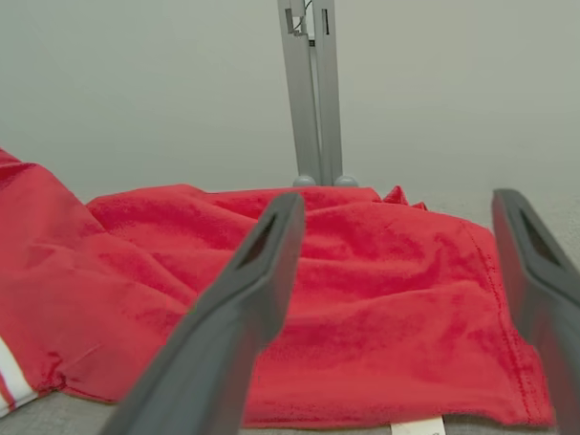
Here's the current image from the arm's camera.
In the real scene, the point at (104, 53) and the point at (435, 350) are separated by 70.0 cm, point to point.
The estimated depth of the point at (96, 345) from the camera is 27.2 cm.
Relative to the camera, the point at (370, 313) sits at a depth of 27.8 cm.
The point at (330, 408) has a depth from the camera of 24.0 cm.
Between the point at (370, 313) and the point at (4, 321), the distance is 20.7 cm.
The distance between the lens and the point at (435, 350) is 26.4 cm.
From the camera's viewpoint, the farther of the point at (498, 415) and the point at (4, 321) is the point at (4, 321).
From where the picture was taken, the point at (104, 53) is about 76.2 cm away.
